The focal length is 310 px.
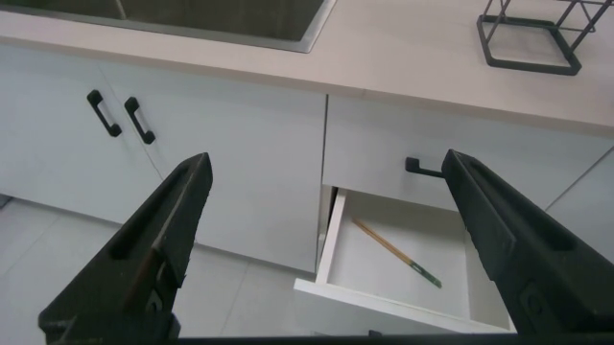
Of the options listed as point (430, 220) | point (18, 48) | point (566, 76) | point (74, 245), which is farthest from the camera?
point (74, 245)

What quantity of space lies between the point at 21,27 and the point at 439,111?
2.256 feet

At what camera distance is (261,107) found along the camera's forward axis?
19.71 inches

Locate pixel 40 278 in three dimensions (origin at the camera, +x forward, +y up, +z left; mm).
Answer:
(969, -316, 814)

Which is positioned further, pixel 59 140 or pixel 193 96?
pixel 59 140

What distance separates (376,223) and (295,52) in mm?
437

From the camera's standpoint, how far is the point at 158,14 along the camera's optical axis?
561mm

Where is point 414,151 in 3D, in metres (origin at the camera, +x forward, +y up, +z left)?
(0.483, 0.038, -0.170)

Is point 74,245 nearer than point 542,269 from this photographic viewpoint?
No

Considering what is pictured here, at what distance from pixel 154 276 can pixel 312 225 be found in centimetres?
63.9

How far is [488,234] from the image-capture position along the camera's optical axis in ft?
0.322

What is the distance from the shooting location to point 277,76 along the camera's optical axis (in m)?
0.444

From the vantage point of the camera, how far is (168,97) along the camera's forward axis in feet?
1.764

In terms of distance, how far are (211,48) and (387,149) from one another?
0.313 metres

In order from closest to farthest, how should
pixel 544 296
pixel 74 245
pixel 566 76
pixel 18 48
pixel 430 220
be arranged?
pixel 544 296
pixel 566 76
pixel 18 48
pixel 430 220
pixel 74 245

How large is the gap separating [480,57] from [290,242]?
56.7 cm

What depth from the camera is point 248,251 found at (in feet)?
2.963

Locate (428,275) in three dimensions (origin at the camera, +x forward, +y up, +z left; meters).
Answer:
(0.662, -0.210, -0.262)

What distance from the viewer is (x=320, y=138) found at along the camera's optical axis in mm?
516

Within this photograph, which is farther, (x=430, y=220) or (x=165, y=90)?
(x=430, y=220)

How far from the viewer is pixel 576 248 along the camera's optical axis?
0.255 ft

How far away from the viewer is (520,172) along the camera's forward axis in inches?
18.20

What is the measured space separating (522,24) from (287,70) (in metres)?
0.393
